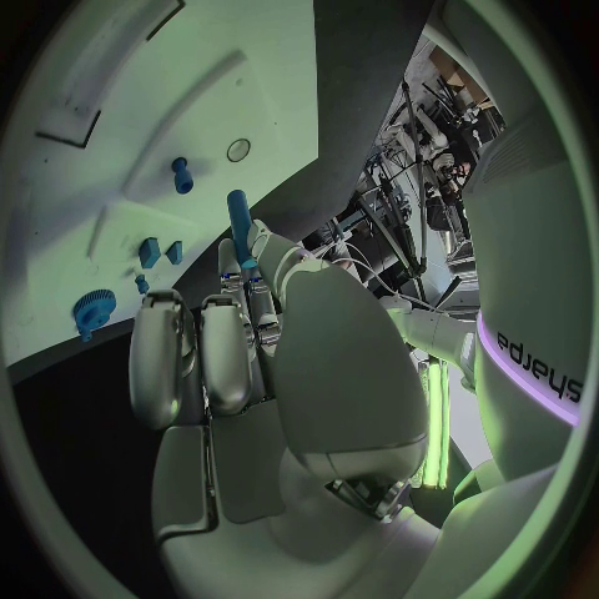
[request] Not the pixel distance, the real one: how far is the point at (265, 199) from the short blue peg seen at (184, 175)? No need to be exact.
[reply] about 16 centimeters
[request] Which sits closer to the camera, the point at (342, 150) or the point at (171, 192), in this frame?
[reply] the point at (171, 192)
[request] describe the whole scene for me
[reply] a grey robot hand is holding a blue rod at the edge of a pale table, with several other small blue parts scattered on it. a robot body with a glowing purple strip and the word sharpa is on the right. the background is cluttered with stands, cables and other equipment.
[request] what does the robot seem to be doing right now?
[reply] it seems to be picking up or handling a part with its fingers at the edge of a table.
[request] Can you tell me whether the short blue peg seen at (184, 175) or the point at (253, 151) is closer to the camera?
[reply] the short blue peg seen at (184, 175)
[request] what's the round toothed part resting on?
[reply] the pale tabletop
